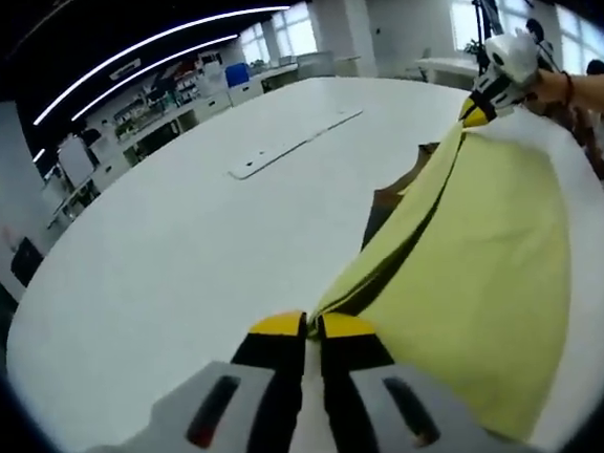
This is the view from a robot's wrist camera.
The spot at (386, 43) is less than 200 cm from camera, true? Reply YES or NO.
NO

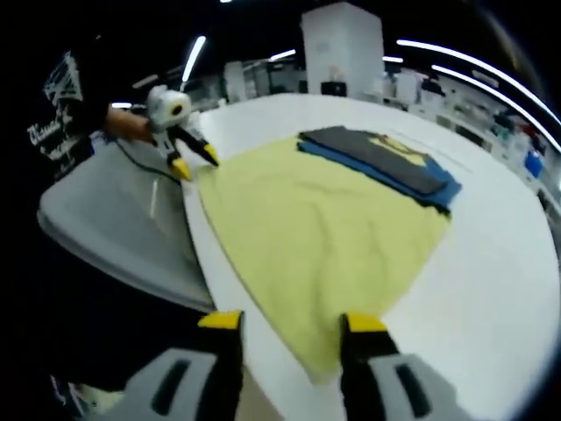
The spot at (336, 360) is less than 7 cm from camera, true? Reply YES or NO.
NO

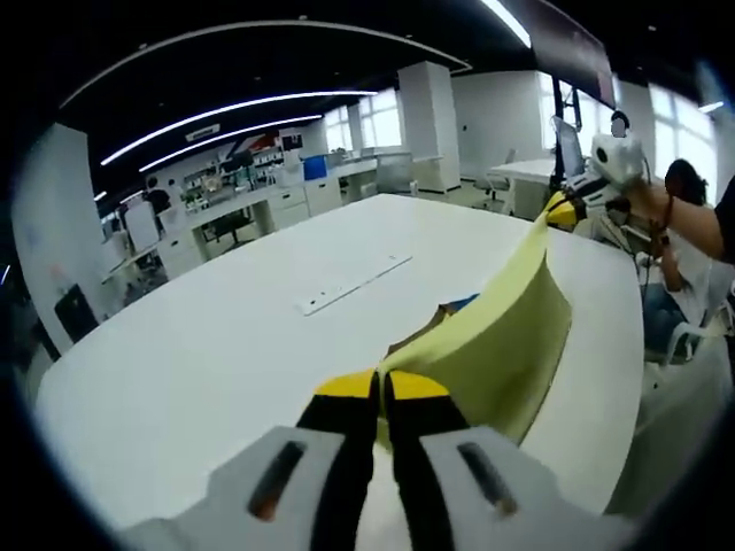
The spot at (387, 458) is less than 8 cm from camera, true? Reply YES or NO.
NO

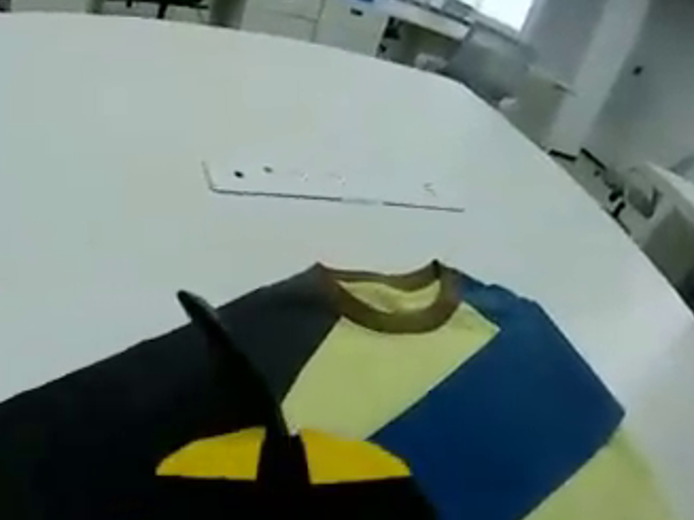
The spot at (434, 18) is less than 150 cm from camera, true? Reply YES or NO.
NO

